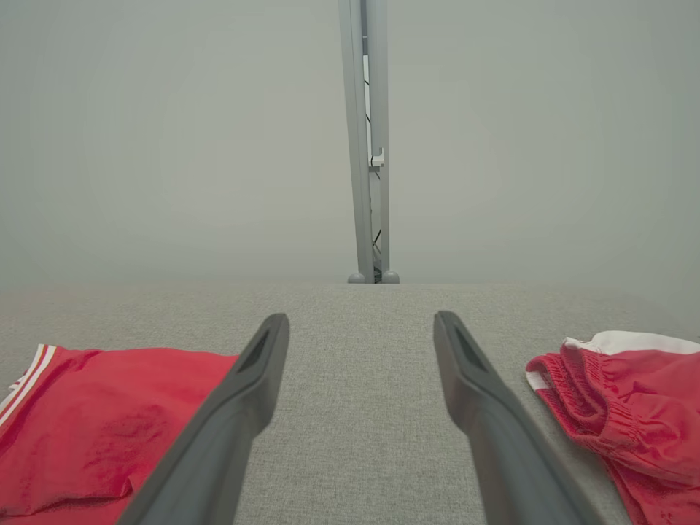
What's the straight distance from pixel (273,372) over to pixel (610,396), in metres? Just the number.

0.243

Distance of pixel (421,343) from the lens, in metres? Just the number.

0.362

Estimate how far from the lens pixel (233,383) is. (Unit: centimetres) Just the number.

8.0

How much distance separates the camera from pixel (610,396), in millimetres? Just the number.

225

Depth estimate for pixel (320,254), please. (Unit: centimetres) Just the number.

81.2

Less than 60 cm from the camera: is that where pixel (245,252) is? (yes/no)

no

